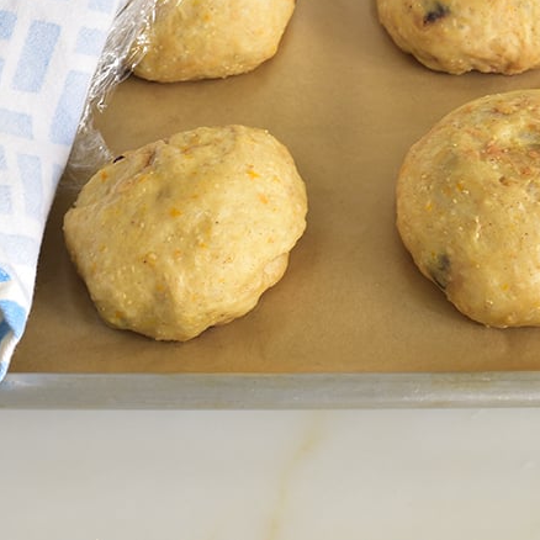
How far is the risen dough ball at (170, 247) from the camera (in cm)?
57.9
